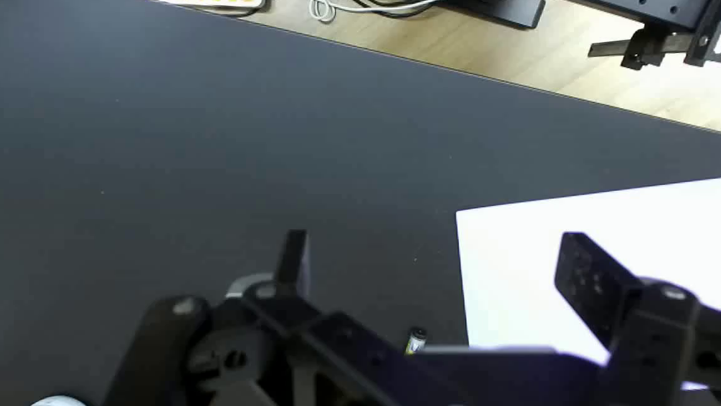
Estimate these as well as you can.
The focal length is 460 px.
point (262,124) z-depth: 50.4cm
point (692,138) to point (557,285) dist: 42.3cm
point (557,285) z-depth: 16.3cm
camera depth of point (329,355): 8.6cm
